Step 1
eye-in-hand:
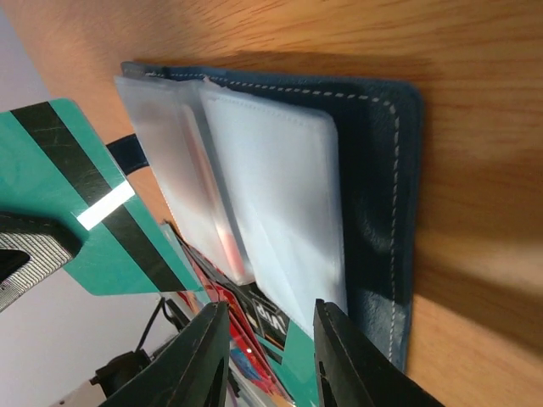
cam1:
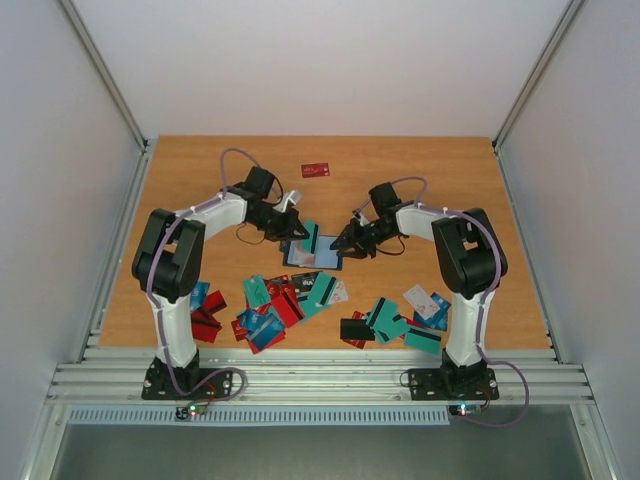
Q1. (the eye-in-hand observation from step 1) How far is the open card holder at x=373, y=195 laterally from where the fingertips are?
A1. Right 2.3 cm.

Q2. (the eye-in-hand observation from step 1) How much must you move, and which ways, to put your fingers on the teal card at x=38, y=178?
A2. Left 7.3 cm; up 3.4 cm; forward 2.4 cm.

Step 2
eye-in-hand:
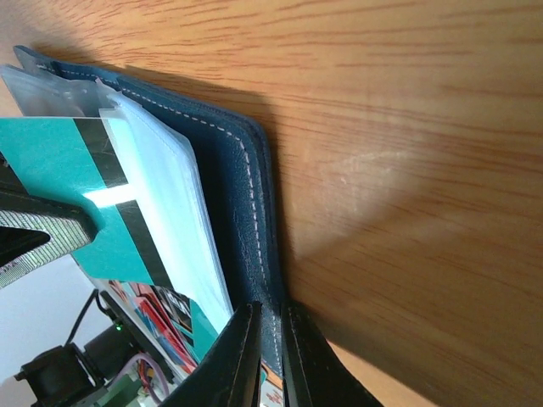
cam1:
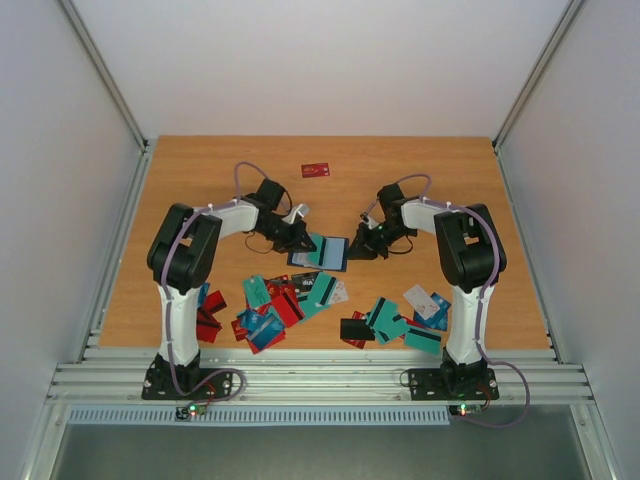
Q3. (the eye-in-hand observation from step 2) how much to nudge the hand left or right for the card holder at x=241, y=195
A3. Left 0.7 cm.

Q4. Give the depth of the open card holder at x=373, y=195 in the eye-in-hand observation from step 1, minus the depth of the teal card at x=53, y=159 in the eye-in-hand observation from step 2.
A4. -4.1 cm.

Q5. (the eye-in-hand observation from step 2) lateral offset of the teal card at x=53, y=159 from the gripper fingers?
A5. Left 7.7 cm.

